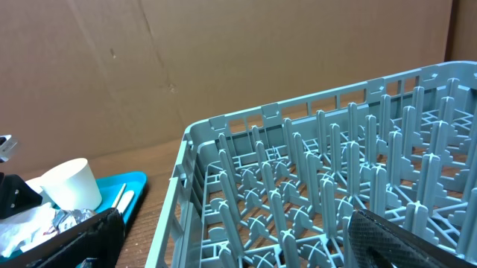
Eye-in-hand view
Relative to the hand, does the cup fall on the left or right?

left

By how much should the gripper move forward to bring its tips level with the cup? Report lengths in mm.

250

